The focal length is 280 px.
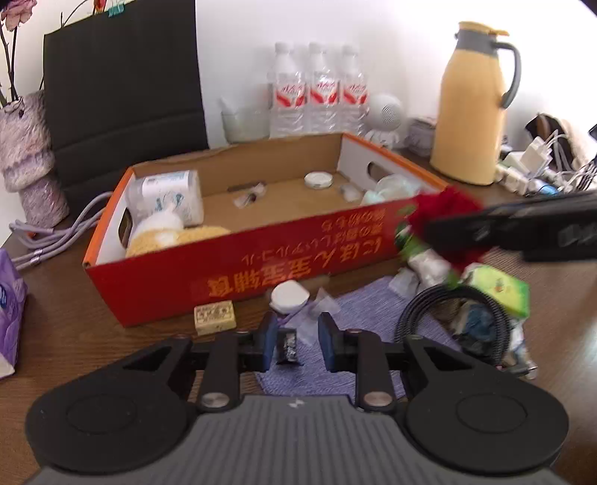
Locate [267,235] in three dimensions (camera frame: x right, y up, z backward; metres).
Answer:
(-0.021, 0.010, -0.193)

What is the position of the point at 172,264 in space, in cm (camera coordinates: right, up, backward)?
(-8.5, -1.0, -17.7)

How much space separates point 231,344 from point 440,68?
0.72 meters

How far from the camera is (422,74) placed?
50.0 cm

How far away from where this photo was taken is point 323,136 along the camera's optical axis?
39.7 cm

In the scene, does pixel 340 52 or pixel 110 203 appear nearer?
pixel 110 203

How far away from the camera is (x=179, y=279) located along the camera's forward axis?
18.7 cm

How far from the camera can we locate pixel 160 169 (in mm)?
336

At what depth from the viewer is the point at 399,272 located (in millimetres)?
235

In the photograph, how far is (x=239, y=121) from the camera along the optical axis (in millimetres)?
418

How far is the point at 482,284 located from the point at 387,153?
19.9cm

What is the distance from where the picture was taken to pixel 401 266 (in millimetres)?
256

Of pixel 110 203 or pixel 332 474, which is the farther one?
pixel 110 203

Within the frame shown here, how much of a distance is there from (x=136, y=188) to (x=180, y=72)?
0.17 metres

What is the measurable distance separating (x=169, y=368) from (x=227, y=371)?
18 mm

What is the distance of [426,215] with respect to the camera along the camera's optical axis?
14.4 centimetres

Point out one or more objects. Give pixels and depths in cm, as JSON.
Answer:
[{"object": "brown wooden counter", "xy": [75, 306], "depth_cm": 21.1}, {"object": "lilac woven cloth pouch", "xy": [366, 306], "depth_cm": 20.6}]
